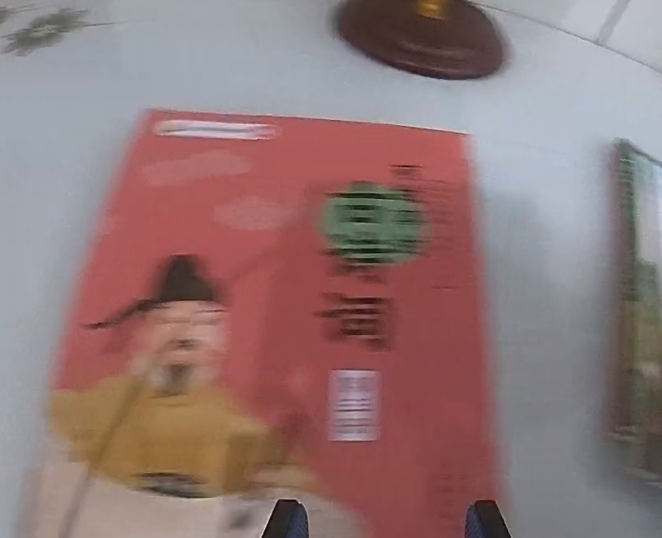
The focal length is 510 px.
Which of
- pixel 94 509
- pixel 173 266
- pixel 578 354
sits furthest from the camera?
pixel 578 354

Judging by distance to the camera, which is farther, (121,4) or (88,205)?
(121,4)

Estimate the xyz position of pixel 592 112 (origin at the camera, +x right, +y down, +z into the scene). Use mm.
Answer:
(197, -134, 349)

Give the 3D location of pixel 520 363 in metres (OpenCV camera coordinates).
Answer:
(0.087, 0.041, 0.219)

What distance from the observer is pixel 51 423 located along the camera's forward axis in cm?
15.9

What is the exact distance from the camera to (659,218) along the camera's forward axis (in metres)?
0.262

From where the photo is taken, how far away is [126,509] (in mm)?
144

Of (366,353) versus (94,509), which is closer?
(94,509)

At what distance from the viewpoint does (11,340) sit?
203 mm

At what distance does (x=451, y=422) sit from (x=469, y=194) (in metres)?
0.111

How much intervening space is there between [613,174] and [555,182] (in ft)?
0.191

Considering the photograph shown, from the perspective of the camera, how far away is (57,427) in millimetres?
158

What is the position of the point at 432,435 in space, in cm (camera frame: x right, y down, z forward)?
(3.5, 5.7, 16.7)

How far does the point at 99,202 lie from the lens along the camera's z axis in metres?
0.249

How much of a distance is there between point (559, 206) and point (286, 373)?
0.199m

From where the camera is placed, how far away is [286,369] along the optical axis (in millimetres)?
176

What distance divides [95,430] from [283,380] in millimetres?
71

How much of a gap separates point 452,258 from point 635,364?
0.103 metres

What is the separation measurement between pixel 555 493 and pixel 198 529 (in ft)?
0.482

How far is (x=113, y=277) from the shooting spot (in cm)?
19.1

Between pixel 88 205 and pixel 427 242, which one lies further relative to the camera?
pixel 88 205

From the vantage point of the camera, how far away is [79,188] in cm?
25.5

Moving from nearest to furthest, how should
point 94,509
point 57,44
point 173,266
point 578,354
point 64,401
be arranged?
point 94,509 → point 64,401 → point 173,266 → point 578,354 → point 57,44
